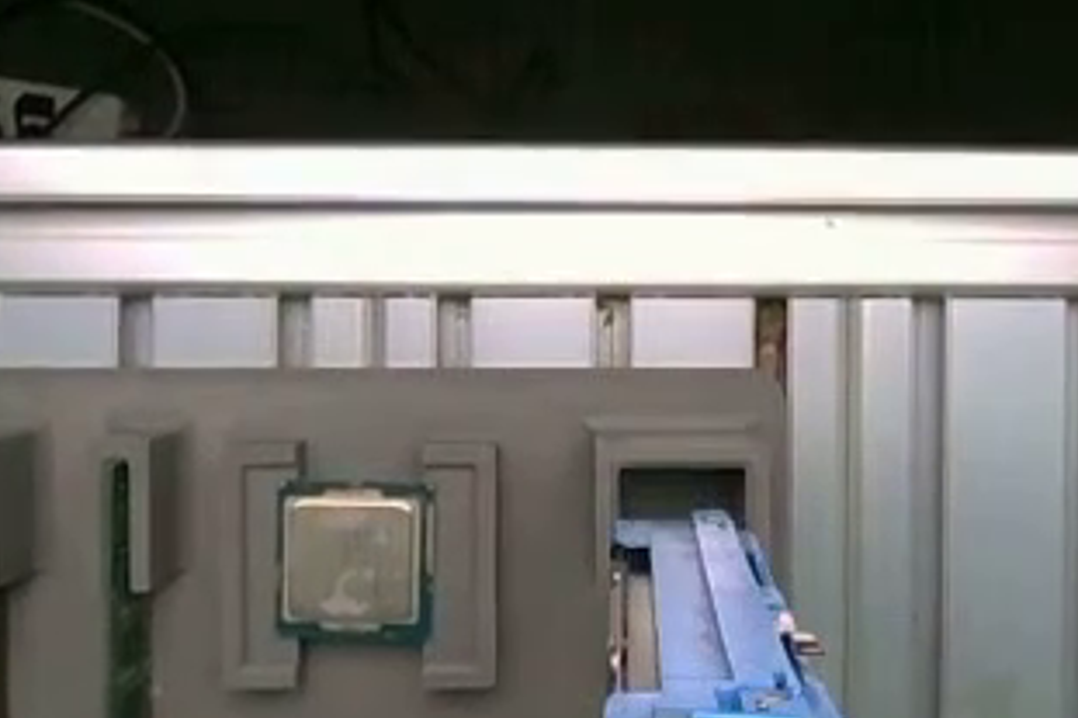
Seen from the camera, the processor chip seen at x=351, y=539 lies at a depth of 32.5 centimetres.
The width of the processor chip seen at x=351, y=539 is 3.5 centimetres.
